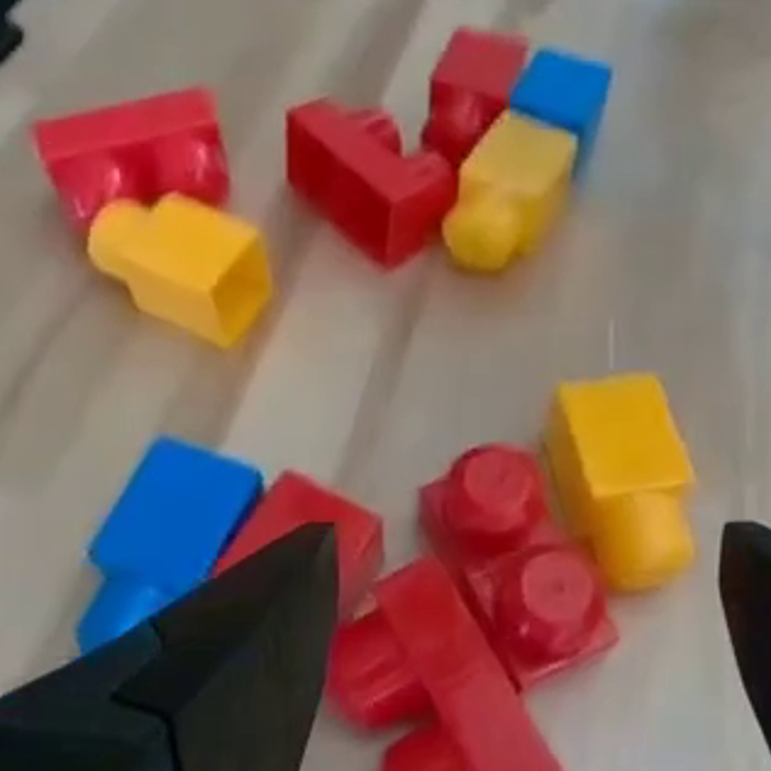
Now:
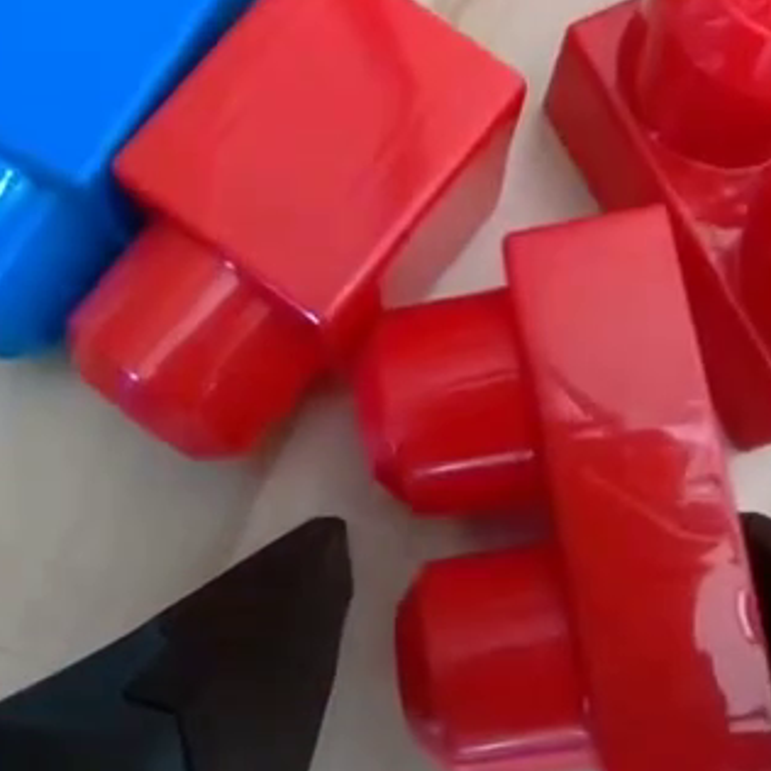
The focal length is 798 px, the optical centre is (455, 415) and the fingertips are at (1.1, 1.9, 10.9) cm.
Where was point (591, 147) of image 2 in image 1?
[435, 530]
